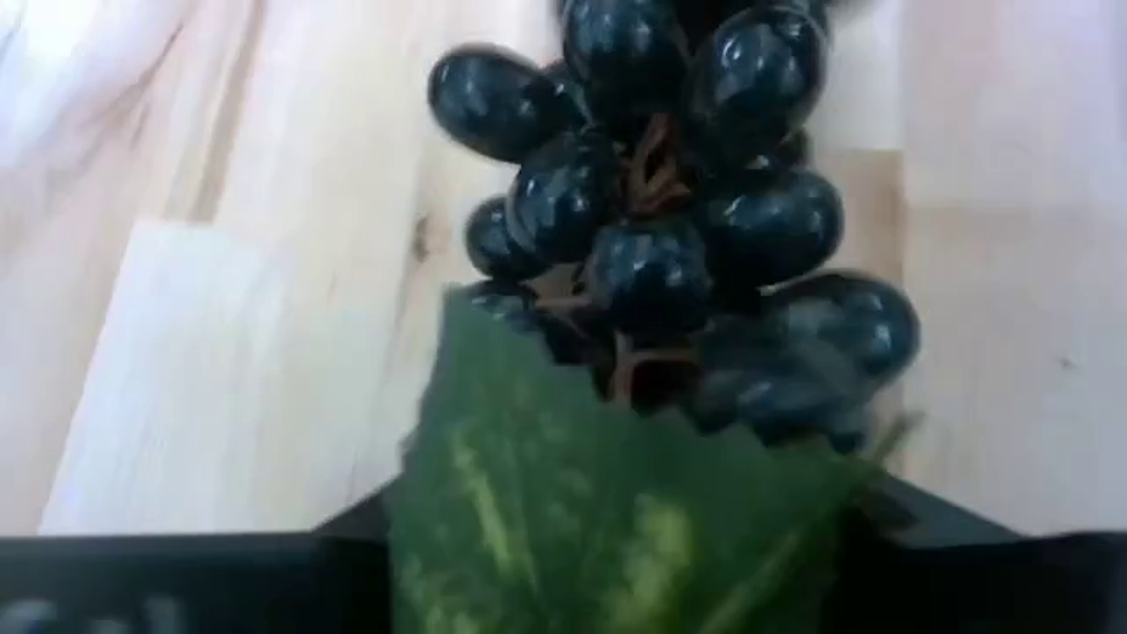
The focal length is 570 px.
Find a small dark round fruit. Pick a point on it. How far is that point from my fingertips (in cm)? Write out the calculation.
Where the fingertips would meet: at (621, 422), depth ~ 11.0 cm
Small dark round fruit: at (499, 108), depth ~ 9.8 cm
Forward = object depth - fingertip depth = 9.8 - 11.0 = -1.2 cm
Right of the fingertips ~ -2.2 cm
Down from the fingertips ~ -5.6 cm
Total distance = sqrt(forward**2 + right**2 + down**2) = sqrt((-1.2)**2 + (-2.2)**2 + (-5.6)**2) = 6.1 cm
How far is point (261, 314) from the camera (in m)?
0.13
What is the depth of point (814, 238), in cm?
8.9
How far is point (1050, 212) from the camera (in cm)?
11.4
